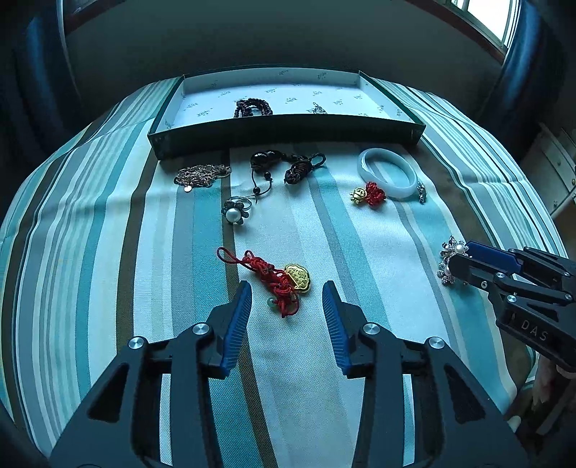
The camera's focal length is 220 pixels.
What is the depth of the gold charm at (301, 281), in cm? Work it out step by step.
True span ≈ 2.1 cm
Opposite edges: (292, 264), (307, 291)
Span in pixels = √((307 - 292)² + (291 - 264)²) = 31 px
Depth = focal length · true span / span in pixels = 220 · 2.1 / 31 = 14.9 cm
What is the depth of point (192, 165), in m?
0.199
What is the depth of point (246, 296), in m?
0.107
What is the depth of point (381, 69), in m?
0.583
